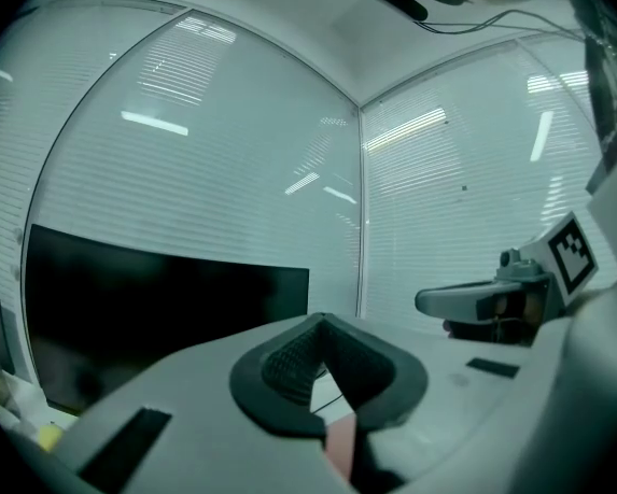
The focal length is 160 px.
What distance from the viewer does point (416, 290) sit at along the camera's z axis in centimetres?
57.4

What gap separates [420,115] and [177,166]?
3.508 ft

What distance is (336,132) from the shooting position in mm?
750

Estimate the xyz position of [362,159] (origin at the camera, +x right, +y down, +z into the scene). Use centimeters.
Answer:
(31.9, -52.1, 86.1)

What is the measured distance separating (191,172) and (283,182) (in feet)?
0.99

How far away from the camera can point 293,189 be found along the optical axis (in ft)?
1.91

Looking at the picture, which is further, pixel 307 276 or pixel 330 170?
pixel 330 170

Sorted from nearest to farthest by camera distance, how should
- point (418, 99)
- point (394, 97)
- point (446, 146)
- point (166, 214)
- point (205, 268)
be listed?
point (205, 268) < point (166, 214) < point (446, 146) < point (418, 99) < point (394, 97)

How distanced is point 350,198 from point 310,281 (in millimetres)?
457

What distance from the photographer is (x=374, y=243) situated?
29.97 inches

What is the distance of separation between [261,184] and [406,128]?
799 millimetres

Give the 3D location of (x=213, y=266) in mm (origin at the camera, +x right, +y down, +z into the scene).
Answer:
(-171, 36, 273)

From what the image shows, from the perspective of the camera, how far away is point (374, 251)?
75.7 centimetres

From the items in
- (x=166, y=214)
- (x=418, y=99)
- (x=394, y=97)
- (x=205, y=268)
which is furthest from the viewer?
(x=394, y=97)

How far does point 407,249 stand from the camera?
0.62m

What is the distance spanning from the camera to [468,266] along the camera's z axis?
426 millimetres

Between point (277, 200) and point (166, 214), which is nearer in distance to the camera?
point (166, 214)

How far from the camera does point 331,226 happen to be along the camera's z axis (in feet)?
2.26

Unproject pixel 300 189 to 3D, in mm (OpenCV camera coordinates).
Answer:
(-30, -219, 601)

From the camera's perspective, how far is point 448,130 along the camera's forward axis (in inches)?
18.72

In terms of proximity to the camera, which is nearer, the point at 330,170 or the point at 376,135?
the point at 330,170

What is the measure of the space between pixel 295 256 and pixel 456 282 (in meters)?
0.60

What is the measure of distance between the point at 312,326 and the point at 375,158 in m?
0.96
